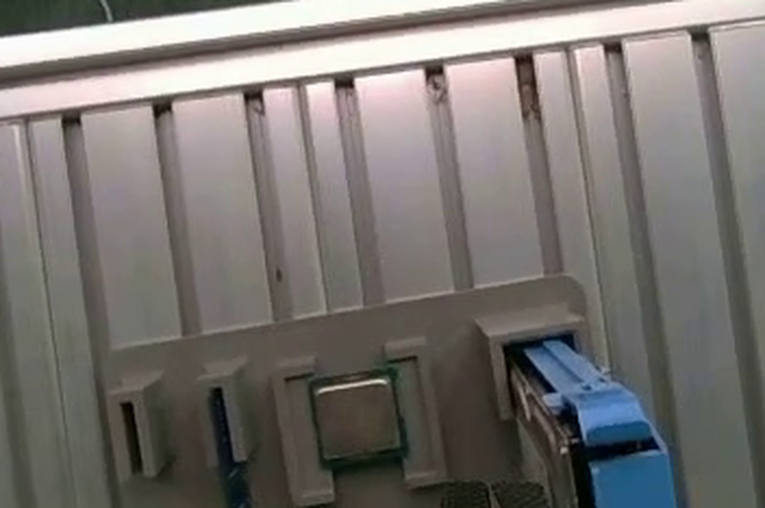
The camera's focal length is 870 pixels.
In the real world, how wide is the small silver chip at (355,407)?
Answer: approx. 3.5 centimeters
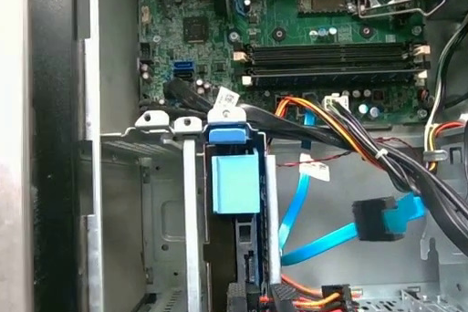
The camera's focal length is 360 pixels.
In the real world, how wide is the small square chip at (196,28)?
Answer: approx. 2.1 centimeters
